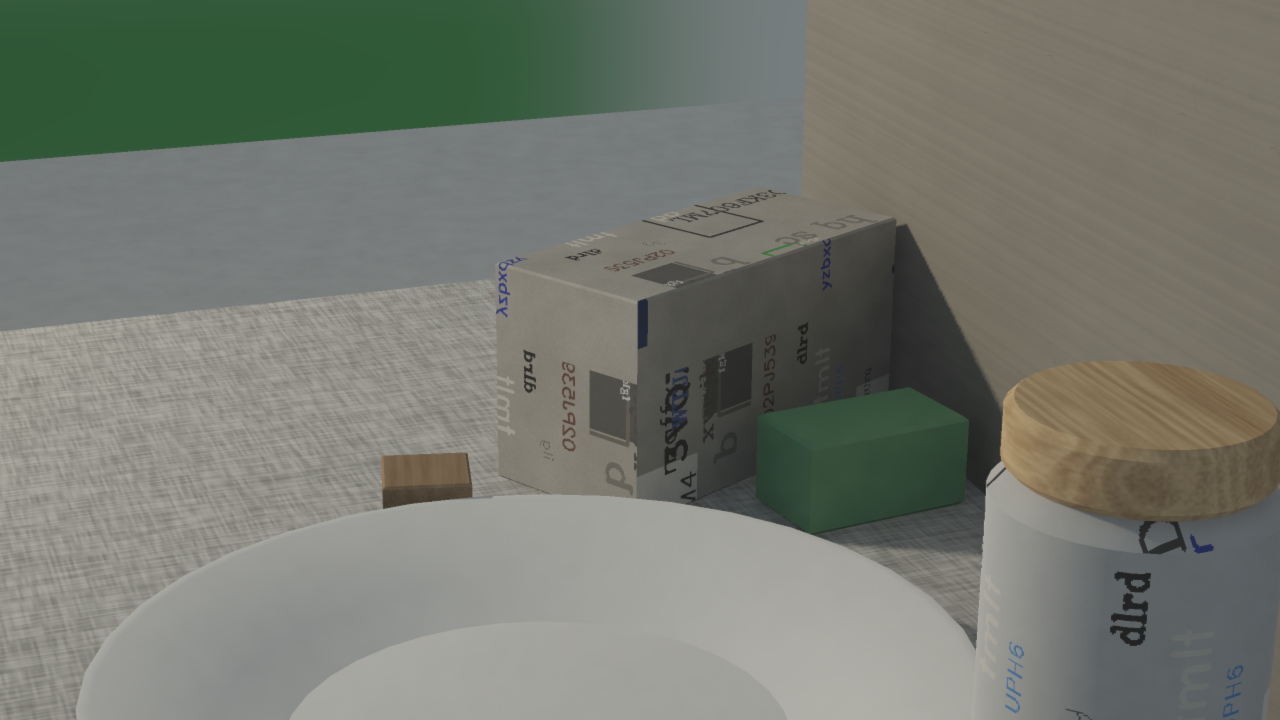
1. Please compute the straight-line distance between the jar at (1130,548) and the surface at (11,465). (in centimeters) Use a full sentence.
The distance of the jar at (1130,548) from the surface at (11,465) is about 43.8 cm.
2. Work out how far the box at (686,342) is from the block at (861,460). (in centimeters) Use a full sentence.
The real-world distance between the box at (686,342) and the block at (861,460) is approximately 6.6 cm.
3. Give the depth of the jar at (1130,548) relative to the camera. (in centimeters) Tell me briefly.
The depth of the jar at (1130,548) is 42.5 cm.
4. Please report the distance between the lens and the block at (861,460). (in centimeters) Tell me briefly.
The depth at the block at (861,460) is 68.4 cm.
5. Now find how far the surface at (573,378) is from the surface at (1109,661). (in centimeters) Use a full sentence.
The direct distance between the surface at (1109,661) and the surface at (573,378) works out to 29.0 cm.
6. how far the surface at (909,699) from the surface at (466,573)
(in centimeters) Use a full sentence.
The surface at (909,699) and the surface at (466,573) sit about 14.5 cm from each other.
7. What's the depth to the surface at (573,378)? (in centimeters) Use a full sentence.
The surface at (573,378) appears at a camera distance of 69.4 cm.
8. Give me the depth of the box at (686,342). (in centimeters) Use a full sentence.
The box at (686,342) has a depth from the camera of 68.8 cm.
